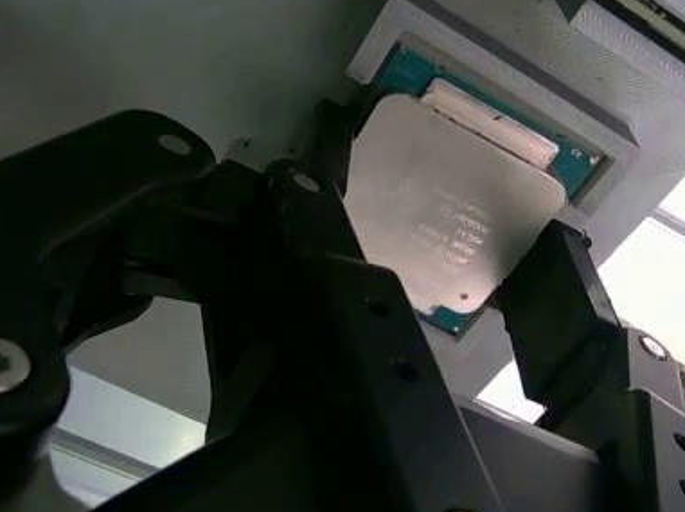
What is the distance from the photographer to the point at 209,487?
6.8 cm

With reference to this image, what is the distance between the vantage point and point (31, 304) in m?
0.073

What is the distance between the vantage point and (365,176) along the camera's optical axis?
0.142m

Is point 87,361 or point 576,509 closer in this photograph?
point 576,509

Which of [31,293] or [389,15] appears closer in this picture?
[31,293]

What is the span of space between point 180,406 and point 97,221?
0.416 ft

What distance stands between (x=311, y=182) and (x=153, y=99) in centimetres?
5.6

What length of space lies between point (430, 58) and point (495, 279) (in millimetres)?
51

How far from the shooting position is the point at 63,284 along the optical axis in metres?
0.085

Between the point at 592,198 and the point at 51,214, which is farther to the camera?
the point at 592,198

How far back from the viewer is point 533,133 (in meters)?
0.135

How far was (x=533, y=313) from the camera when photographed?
0.468 ft

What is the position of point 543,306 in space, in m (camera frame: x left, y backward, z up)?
(-0.040, -0.140, -0.010)

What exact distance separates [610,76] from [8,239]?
11.3cm

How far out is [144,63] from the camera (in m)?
0.149

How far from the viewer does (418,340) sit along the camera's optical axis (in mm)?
88

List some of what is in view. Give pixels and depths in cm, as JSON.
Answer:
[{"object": "flat silvery-grey square cpu", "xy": [443, 209], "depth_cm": 14.5}]

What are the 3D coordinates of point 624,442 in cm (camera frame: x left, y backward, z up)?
(-3.8, -9.3, -2.5)
